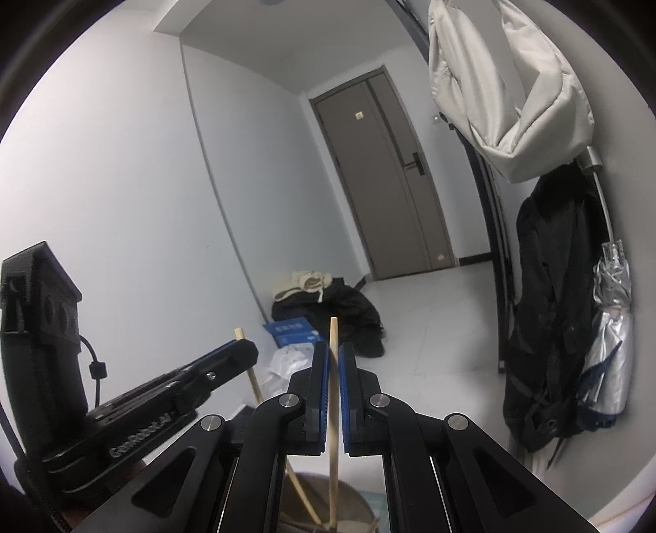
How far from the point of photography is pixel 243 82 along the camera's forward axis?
141.5 centimetres

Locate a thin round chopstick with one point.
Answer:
(333, 414)

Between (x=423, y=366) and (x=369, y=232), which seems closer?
(x=423, y=366)

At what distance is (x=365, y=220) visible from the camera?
2414 mm

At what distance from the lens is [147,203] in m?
0.83

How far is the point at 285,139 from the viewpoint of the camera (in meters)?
1.81

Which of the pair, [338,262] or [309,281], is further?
[338,262]

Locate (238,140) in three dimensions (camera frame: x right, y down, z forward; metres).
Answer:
(-0.621, -0.924, 1.352)

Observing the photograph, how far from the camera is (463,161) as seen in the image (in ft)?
5.79

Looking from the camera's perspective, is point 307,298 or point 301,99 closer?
point 307,298

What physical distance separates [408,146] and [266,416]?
234.8cm

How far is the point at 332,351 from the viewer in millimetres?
119

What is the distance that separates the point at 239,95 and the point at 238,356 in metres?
1.99

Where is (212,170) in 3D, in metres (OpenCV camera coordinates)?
(-0.666, -0.617, 1.166)

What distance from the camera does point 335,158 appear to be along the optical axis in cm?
226.3

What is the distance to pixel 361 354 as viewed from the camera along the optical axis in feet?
4.46

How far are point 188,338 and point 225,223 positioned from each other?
62.1 centimetres

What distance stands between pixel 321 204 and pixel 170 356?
5.553ft
